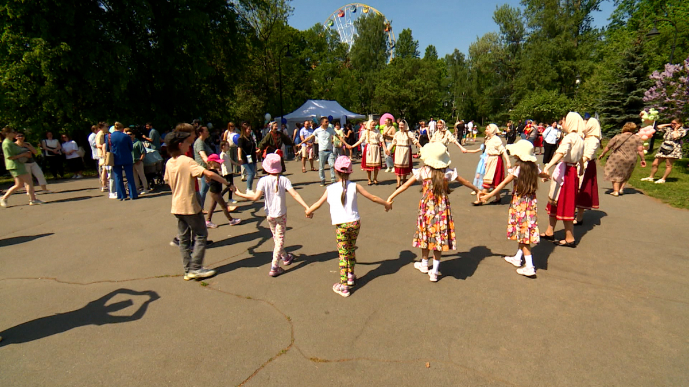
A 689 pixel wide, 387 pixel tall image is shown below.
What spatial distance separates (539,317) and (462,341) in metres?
1.05

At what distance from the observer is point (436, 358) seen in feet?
11.0

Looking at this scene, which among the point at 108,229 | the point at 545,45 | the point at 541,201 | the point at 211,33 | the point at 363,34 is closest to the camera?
the point at 108,229

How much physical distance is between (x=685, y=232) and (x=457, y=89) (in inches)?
2414

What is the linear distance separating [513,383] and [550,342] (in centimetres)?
80

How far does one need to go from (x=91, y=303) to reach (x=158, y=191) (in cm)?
764

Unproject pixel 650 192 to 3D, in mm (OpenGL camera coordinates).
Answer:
(8275, 31, -9875)

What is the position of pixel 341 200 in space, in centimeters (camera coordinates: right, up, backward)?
(-4, -8, -427)

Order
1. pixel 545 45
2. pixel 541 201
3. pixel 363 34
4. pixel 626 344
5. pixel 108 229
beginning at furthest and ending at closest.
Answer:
pixel 363 34
pixel 545 45
pixel 541 201
pixel 108 229
pixel 626 344

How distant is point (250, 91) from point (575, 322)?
3068cm

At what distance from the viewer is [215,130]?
21391 mm

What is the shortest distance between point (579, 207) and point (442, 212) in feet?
13.2

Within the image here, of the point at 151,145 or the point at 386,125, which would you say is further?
the point at 386,125

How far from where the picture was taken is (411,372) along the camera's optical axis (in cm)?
317

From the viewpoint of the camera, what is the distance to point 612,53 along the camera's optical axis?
3141 centimetres

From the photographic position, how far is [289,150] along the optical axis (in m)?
22.2

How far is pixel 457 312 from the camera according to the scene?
13.4ft

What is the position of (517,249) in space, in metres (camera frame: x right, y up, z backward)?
(2.82, -0.92, -5.95)

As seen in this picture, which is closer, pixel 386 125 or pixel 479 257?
pixel 479 257

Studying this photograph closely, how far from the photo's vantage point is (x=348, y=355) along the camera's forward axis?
11.2 feet

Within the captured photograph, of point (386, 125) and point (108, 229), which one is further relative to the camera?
point (386, 125)

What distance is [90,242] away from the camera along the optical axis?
6.68 metres

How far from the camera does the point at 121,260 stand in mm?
5801
